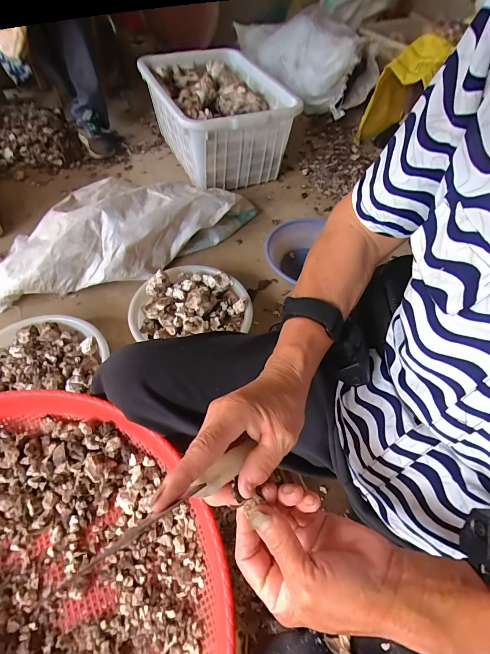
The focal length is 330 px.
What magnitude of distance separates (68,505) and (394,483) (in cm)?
37.6

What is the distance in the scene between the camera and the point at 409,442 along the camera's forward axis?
28.7cm

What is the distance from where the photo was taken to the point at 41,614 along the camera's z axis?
0.35 meters

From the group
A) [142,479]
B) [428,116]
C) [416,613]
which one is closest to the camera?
[416,613]

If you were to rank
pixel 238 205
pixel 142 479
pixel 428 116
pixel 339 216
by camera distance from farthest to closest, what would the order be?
1. pixel 238 205
2. pixel 142 479
3. pixel 339 216
4. pixel 428 116

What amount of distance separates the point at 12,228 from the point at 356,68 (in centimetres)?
157.9

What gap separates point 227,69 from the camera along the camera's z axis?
1.32m

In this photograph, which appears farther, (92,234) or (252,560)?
(92,234)

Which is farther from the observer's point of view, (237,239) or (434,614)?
(237,239)

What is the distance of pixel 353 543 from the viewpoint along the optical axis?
9.38 inches

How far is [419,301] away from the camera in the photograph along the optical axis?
0.789ft

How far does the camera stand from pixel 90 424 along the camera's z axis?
450mm

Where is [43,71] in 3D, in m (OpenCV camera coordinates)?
(-0.832, -1.055, 1.374)

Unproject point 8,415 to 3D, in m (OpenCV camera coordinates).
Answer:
(-0.317, 0.118, 0.445)

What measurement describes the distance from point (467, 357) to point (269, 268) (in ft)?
2.85

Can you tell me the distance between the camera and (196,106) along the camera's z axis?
109.8cm

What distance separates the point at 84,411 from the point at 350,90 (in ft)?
5.91

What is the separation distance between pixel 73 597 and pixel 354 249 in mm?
474

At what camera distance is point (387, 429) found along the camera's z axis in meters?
0.31

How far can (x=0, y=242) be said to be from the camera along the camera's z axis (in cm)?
110.5

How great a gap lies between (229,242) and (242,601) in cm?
93.1

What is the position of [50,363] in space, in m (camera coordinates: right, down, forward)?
(-0.438, 0.083, 0.749)

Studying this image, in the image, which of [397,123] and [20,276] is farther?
[397,123]
